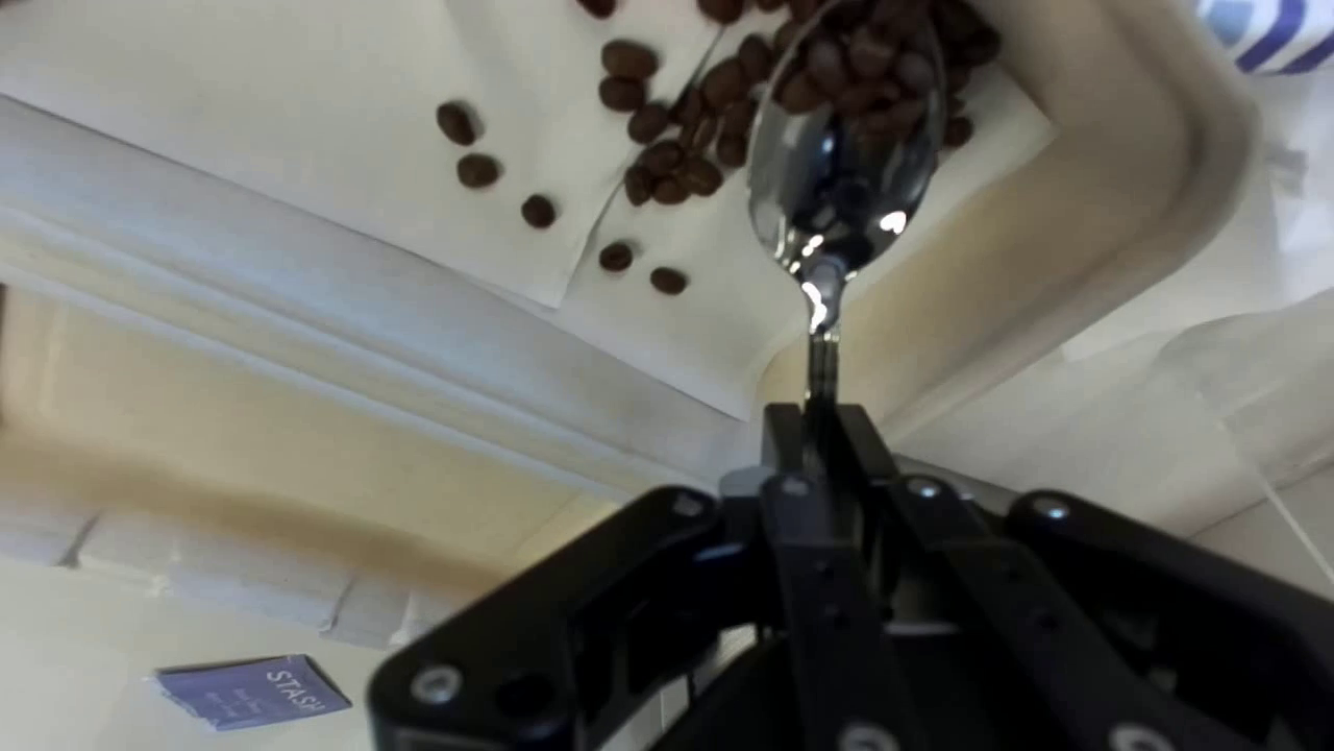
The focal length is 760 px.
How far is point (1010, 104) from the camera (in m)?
0.182
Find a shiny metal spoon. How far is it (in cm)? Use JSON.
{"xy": [840, 180], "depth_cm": 14.7}
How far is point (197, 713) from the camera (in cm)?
41.3
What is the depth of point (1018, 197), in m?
0.192
